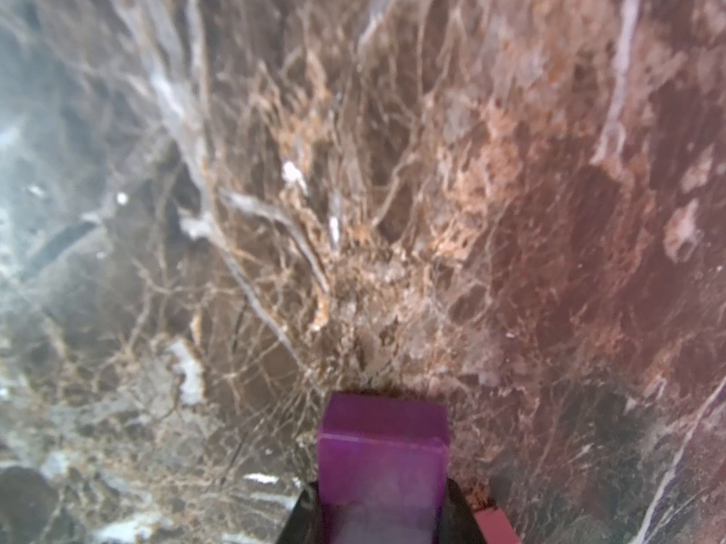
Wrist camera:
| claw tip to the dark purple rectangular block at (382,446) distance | 2.9 cm. |
